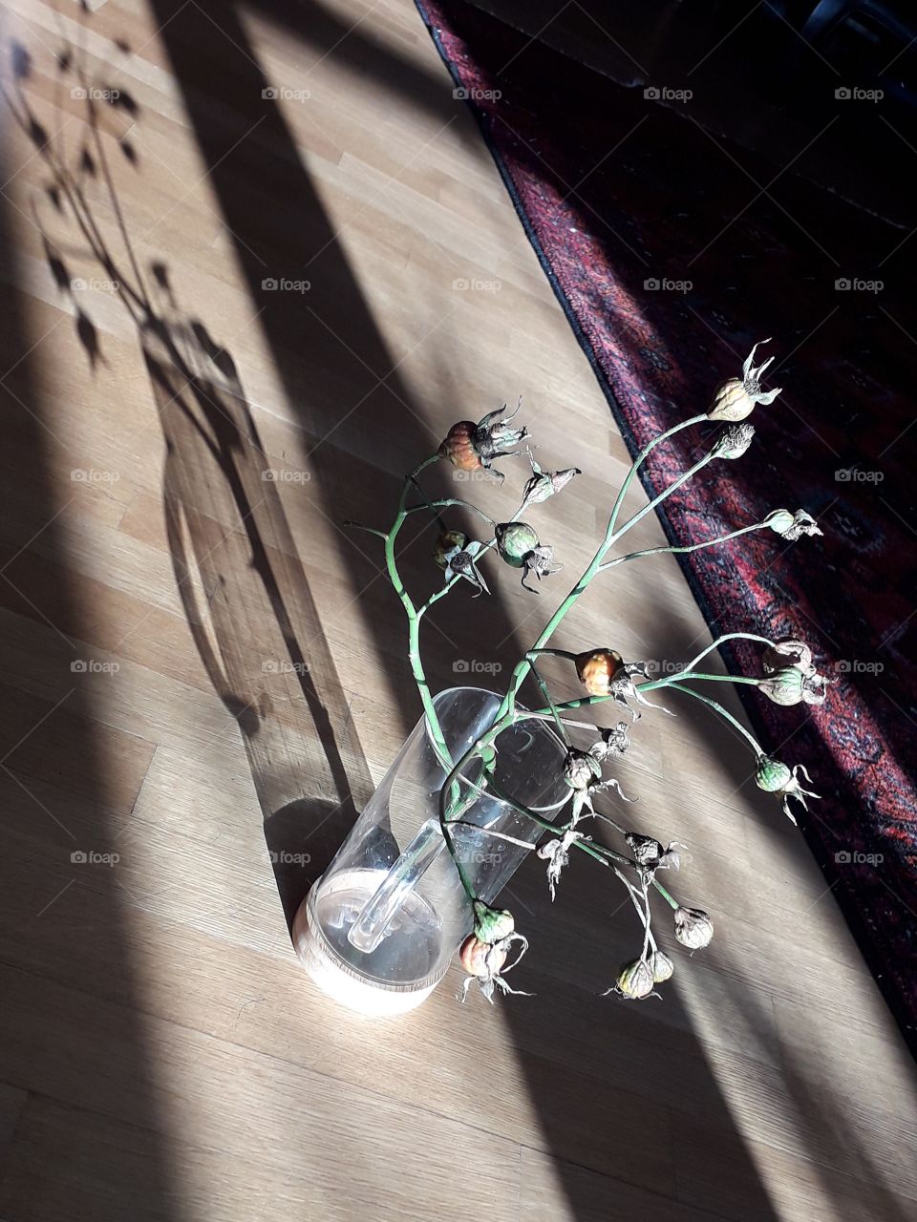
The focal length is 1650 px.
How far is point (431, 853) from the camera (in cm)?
64.9
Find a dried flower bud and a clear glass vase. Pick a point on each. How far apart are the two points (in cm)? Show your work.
Dried flower bud: pixel (480, 441), depth ≈ 56.2 cm
Clear glass vase: pixel (414, 867), depth ≈ 65.7 cm
Gap across the image ≈ 16.1 cm
Depth gap = 65.7 - 56.2 = 9.5 cm
Distance = √(gap across the image² + depth gap²) = √(16.1² + 9.5²) = 18.7 cm
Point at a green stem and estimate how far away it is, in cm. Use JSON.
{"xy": [415, 622], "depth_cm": 61.8}
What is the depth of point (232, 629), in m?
0.834
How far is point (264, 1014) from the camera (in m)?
0.695
